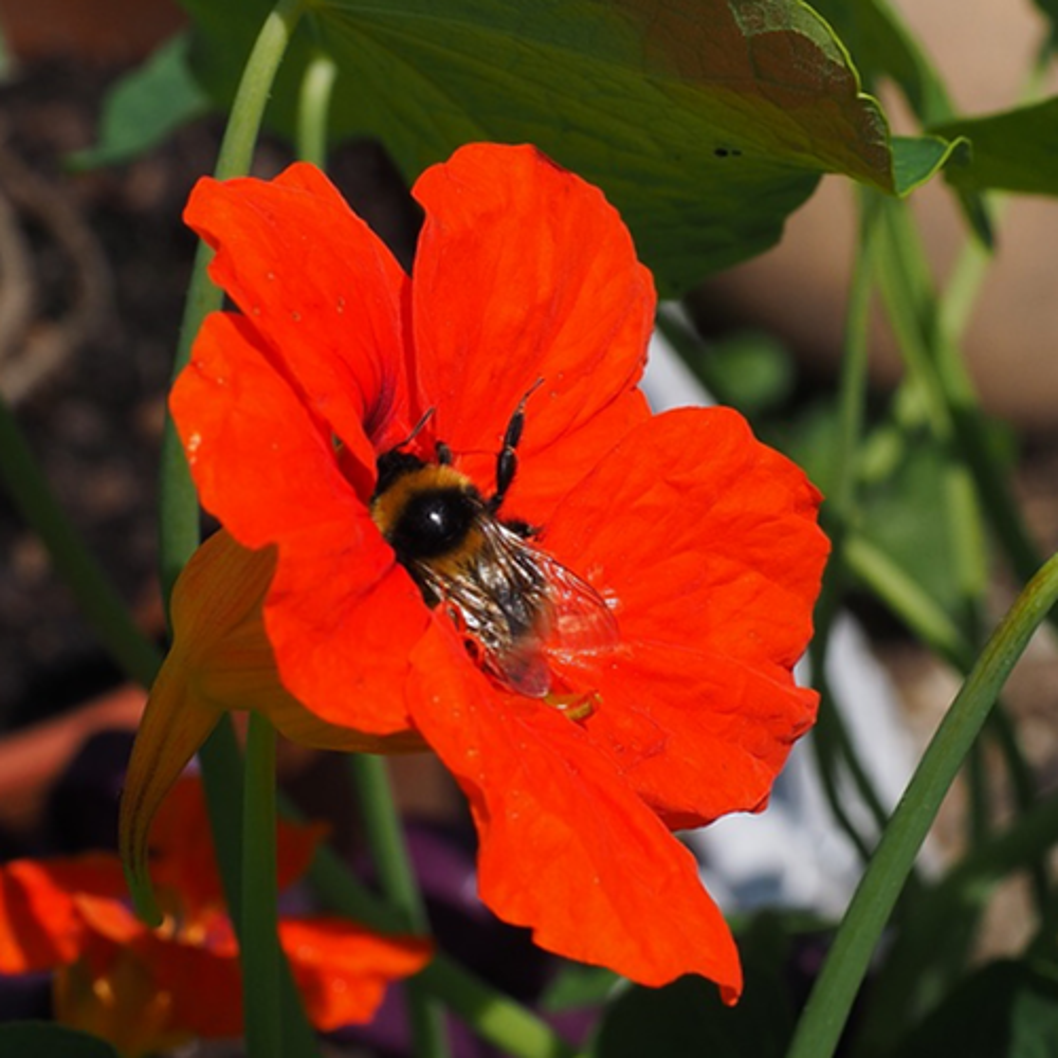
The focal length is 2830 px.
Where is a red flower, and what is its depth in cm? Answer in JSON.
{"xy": [477, 489], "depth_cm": 17.4}
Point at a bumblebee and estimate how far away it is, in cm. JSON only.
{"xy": [487, 566], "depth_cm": 17.3}
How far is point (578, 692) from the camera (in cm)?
16.8
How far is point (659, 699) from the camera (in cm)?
16.6
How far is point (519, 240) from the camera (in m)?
0.166
